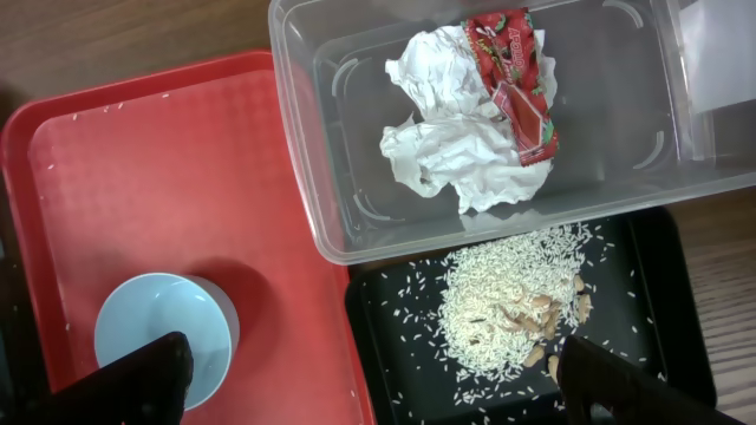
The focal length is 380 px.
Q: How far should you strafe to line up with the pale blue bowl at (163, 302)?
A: 20.1cm to the left
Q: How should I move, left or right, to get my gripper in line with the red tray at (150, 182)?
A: left
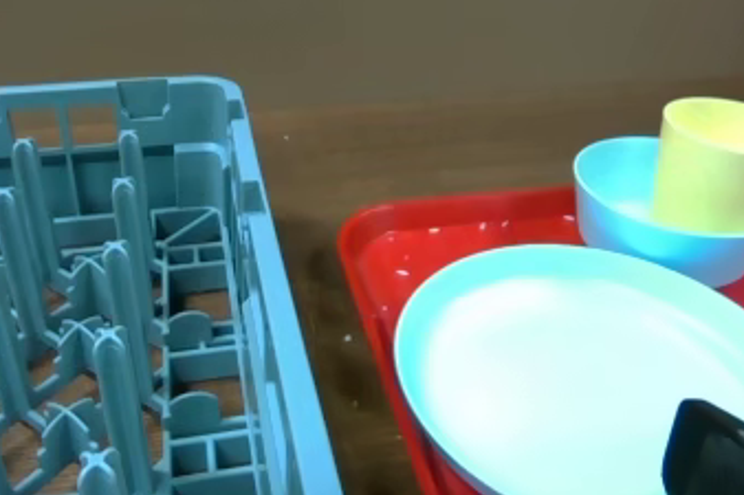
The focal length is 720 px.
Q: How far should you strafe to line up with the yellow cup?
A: 20.8cm to the right
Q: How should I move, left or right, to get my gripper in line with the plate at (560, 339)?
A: right
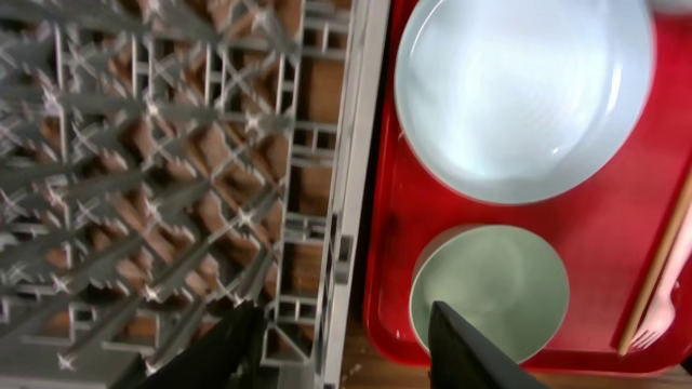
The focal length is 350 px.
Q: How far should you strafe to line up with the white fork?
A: 27.6cm to the right
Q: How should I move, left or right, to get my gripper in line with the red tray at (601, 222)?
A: right
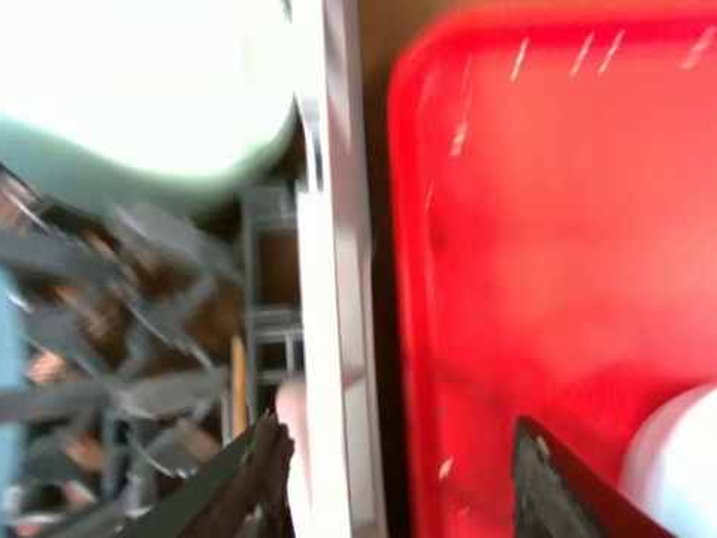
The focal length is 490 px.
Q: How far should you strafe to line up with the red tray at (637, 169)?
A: 11.8cm to the right
